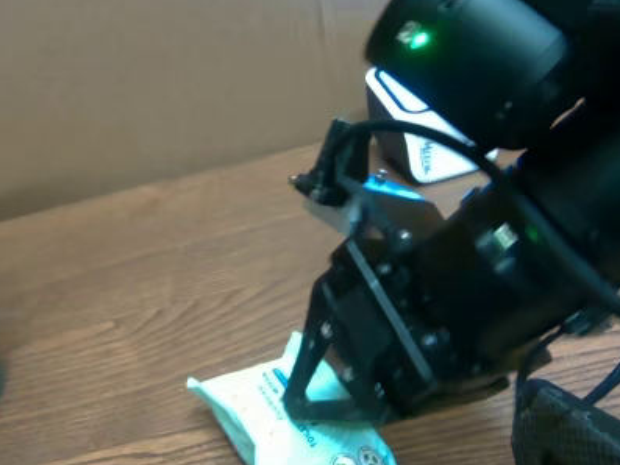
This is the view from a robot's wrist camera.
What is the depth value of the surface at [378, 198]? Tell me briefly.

24.1 centimetres from the camera.

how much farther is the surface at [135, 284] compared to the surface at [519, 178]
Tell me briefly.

by 24.0 centimetres

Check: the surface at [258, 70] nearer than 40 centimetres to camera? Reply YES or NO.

NO

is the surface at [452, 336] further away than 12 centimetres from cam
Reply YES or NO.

YES

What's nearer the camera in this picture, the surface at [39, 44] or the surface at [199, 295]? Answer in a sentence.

Pretty sure it's the surface at [199, 295].

